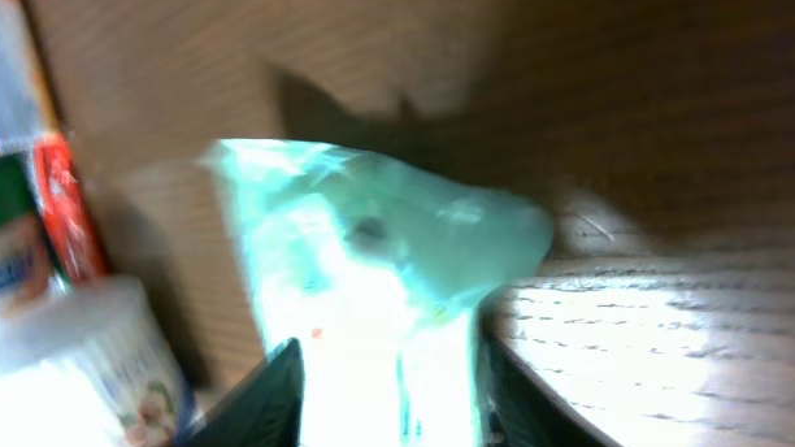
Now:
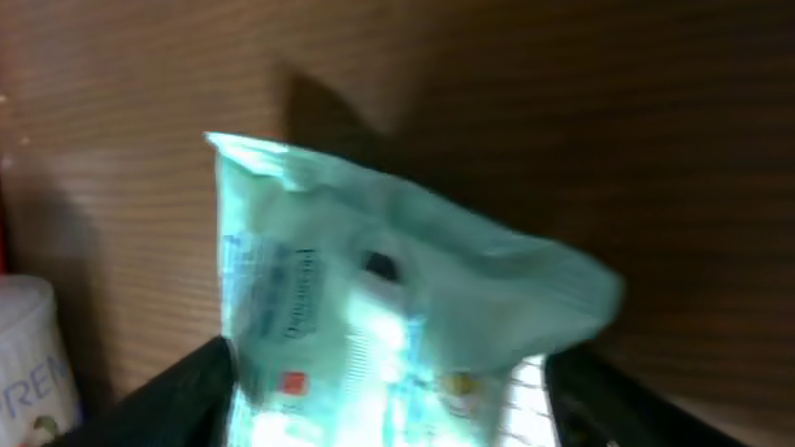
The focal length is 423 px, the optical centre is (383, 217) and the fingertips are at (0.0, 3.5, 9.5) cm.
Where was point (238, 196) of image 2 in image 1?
[251, 188]
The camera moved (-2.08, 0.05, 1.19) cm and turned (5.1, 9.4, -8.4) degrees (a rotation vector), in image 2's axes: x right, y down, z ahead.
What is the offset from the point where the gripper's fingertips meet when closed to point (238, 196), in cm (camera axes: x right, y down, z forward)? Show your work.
Match in image 1: (251, 188)
Lens distortion: small
Without the rotation = (251, 188) rotated by (-5.1, -9.4, 8.4) degrees = (174, 199)
Disparity in x = 174 - 238 = -64 px
Pixels from centre = 174 - 383 = -209 px
Depth = (focal length × move right - pixels from centre × move ahead) / disparity = (423 × (-2.08) - (-209) × 1.19) / (-64) = (-879.84 - (-248.71)) / (-64) = -631.13 / (-64) = 9.9 cm
Right of the camera = (x - centre x) × depth / focal length = (238 - 383) × 9.9 / 423 = -3.4 cm
Down from the camera = (y - centre y) × depth / focal length = (196 - 217) × 9.9 / 423 = -0.5 cm
Offset = (right, down, depth) - fingertips = (-3.4, -0.5, 9.9) - (0.0, 3.5, 9.5) = (-3.4, -4.0, 0.4) cm
Between the fingers? no
